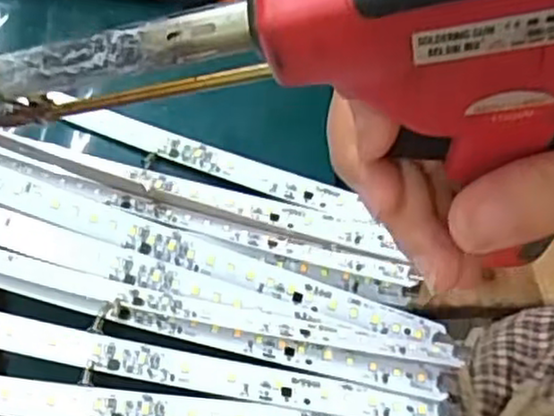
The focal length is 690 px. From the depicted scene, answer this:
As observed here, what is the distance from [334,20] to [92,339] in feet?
0.63

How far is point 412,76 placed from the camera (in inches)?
7.07

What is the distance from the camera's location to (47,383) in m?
0.28

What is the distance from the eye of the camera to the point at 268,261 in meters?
0.34

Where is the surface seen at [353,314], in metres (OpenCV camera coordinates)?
(0.033, 0.050, 0.333)

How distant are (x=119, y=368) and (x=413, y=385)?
4.99 inches

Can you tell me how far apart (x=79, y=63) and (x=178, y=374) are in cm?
15.9

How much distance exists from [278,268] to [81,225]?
9.7 centimetres

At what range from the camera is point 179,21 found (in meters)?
0.18

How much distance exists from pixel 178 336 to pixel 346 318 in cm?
7.9

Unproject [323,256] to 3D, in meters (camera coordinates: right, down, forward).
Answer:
(0.020, 0.024, 0.341)

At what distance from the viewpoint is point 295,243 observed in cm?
34.4

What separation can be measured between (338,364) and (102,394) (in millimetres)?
104

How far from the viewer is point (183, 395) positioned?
29.1cm

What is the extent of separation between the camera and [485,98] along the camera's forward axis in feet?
0.61

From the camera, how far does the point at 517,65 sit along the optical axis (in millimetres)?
177

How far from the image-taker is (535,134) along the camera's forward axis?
7.92 inches

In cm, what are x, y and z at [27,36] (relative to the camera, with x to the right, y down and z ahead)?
(-16.1, -11.1, 43.5)
